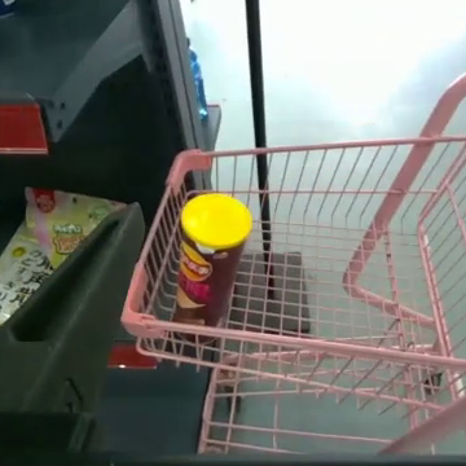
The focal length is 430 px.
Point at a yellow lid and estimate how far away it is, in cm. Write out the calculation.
Position in the image: (216, 219)
Edges: (181, 221), (251, 221)
Span in the image = 251 - 181 = 70 px
Physical span ≈ 6.7 cm
Distance from the camera = focal length · physical span / span in the image = 430 · 6.7 / 70 = 41.2 cm
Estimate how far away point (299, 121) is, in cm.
203.5
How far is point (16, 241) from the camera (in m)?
0.772
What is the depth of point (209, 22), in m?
2.570
